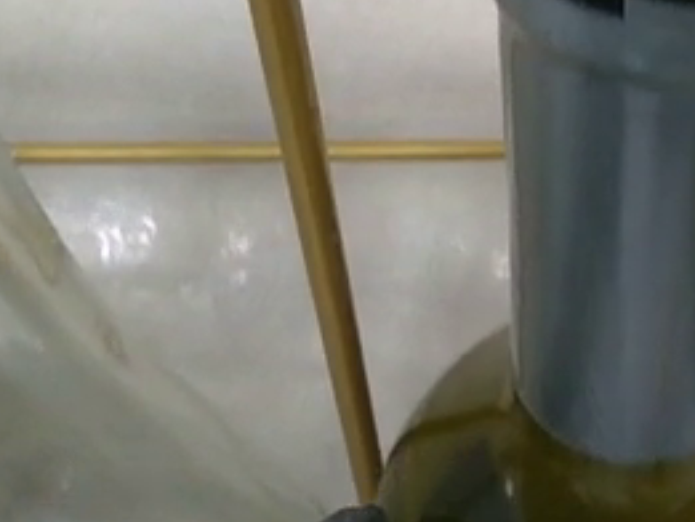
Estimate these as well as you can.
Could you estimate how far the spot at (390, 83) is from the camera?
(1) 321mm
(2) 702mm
1
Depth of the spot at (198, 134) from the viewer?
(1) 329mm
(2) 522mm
1
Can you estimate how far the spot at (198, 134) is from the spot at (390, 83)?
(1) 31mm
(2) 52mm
2
